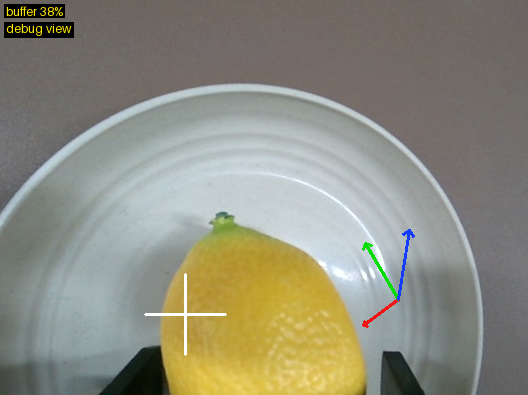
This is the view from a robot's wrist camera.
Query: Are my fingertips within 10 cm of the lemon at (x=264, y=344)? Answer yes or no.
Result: yes
